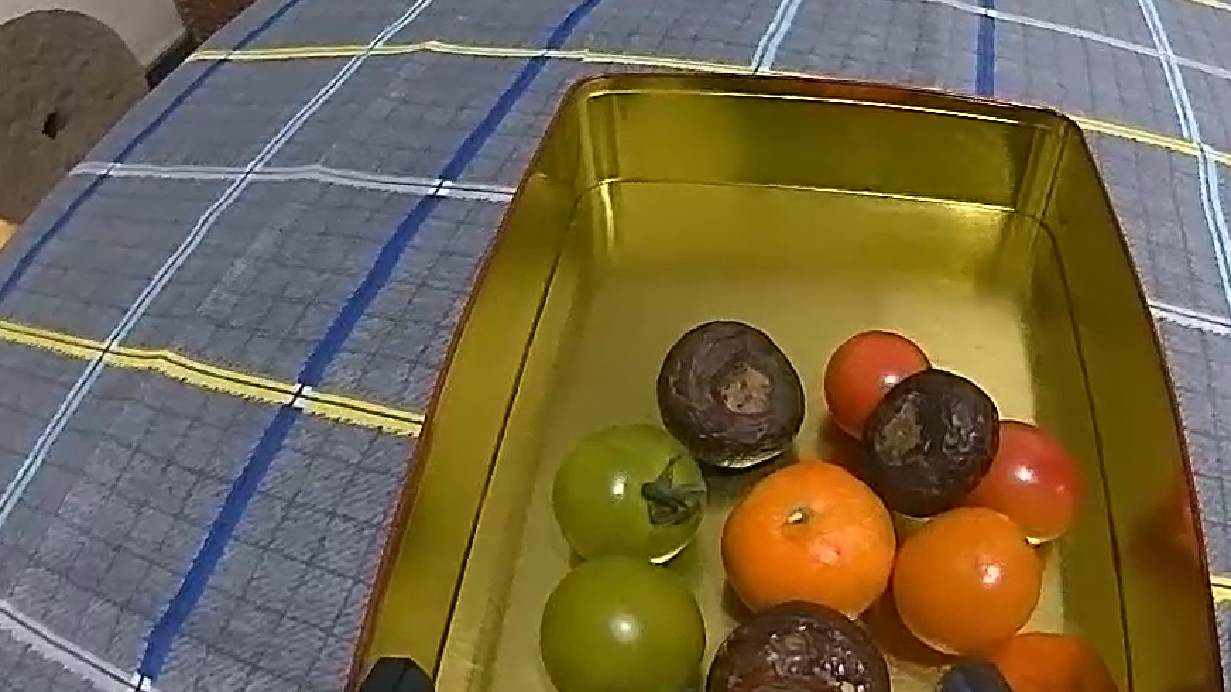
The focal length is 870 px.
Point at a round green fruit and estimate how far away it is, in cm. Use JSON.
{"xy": [620, 630], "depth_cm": 18.0}
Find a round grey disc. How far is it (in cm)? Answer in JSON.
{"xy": [47, 82], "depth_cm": 113.1}
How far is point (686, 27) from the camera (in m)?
0.394
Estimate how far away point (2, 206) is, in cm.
111.5
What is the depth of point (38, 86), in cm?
111.6
